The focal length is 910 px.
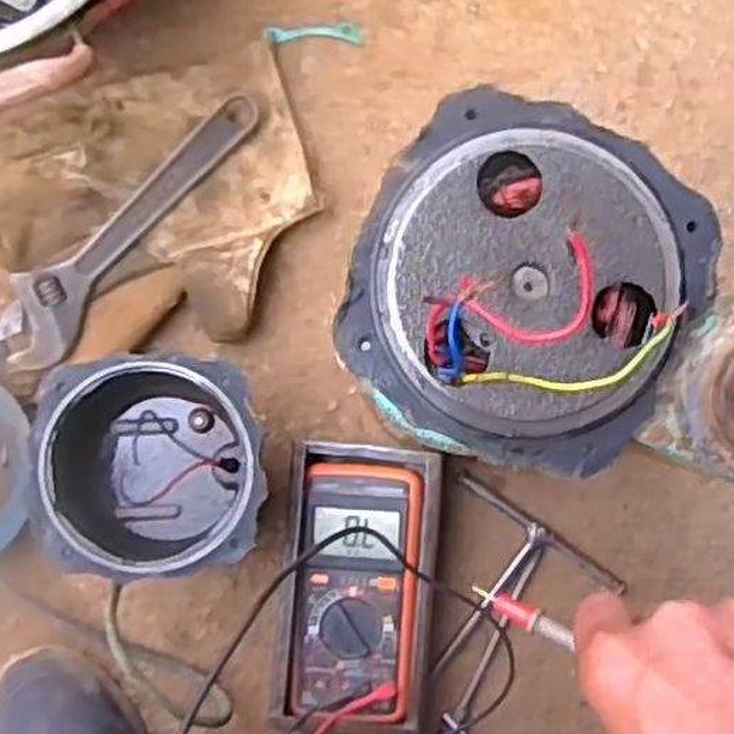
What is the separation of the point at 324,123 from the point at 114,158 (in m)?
0.151

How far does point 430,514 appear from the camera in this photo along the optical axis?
2.051 feet

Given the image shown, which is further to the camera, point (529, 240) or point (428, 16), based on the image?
point (428, 16)

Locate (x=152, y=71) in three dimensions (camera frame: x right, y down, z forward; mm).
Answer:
(-152, -210, 708)

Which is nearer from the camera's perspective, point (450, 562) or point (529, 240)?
point (529, 240)

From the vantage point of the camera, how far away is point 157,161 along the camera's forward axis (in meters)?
0.690

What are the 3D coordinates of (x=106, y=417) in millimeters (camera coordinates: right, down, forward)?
(-173, 37, 632)

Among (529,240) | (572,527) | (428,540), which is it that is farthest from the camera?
(572,527)

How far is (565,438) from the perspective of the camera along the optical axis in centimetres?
37.4

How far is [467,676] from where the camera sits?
668 mm

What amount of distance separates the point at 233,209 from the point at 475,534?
0.978 feet

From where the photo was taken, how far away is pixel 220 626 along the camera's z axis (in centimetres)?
68.7

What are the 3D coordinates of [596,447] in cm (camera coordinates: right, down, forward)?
(9.7, 3.4, 37.5)

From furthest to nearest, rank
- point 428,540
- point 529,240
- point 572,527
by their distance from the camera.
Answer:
point 572,527
point 428,540
point 529,240

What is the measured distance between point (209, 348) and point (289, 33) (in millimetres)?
239

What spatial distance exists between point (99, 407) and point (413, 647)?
0.271 m

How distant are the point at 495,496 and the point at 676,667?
401 mm

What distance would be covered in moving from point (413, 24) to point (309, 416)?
30.1 centimetres

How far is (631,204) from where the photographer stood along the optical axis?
0.376 meters

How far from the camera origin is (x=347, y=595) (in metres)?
0.644

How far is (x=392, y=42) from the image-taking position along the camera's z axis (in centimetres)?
70.9

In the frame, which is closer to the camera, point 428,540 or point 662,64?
point 428,540

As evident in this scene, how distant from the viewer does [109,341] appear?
2.209ft
